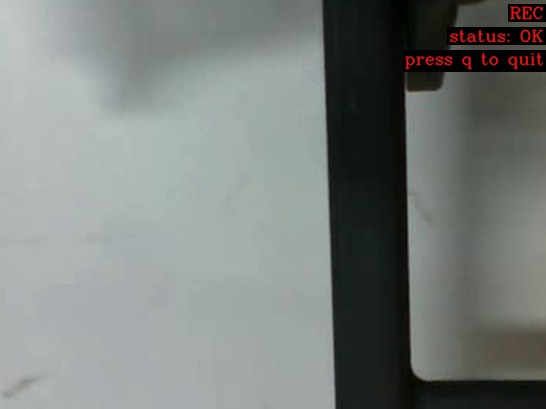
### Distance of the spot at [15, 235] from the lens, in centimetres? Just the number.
22.8

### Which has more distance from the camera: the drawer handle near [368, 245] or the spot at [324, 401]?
spot at [324, 401]

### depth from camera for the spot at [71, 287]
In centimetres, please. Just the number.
22.8

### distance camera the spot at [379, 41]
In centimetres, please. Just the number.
14.3

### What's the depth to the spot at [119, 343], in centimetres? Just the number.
22.9

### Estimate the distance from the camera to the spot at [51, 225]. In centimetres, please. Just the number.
22.7

